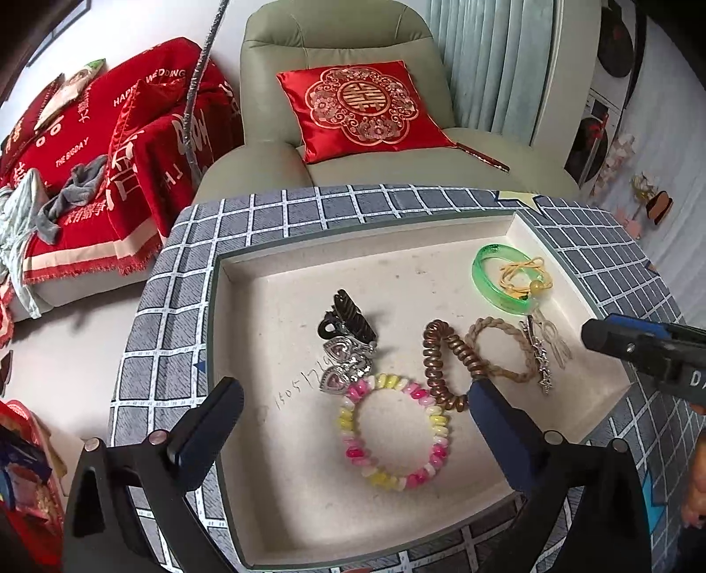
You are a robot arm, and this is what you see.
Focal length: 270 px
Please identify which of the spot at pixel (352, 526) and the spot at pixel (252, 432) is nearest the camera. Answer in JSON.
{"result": "spot at pixel (352, 526)"}
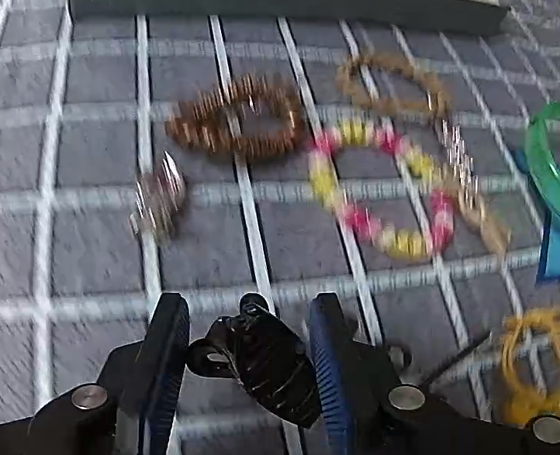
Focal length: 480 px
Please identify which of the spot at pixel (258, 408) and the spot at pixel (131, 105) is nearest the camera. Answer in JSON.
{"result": "spot at pixel (258, 408)"}
